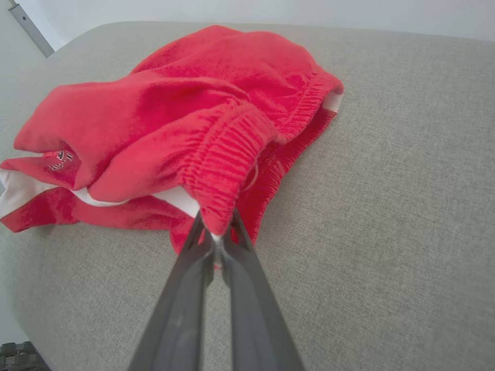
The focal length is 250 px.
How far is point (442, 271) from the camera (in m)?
0.138
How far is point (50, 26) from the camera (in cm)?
85.6
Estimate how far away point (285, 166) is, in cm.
18.5
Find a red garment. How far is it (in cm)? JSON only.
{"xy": [202, 97], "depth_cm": 15.2}
